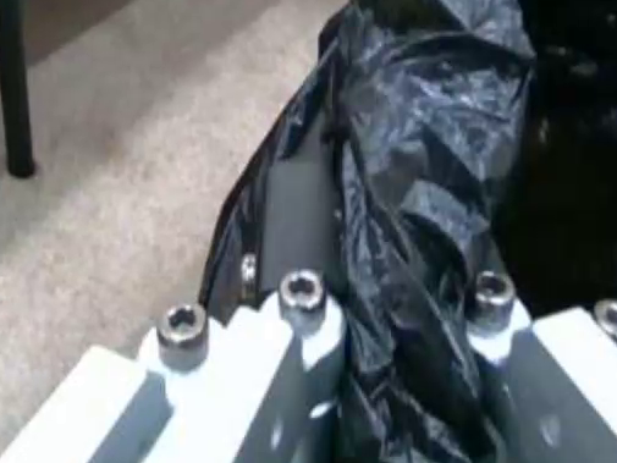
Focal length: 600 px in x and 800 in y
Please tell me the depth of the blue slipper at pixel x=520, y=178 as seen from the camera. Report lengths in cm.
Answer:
not in view
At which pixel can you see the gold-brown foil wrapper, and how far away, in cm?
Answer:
not found
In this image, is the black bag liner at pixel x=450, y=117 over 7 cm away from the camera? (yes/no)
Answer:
yes
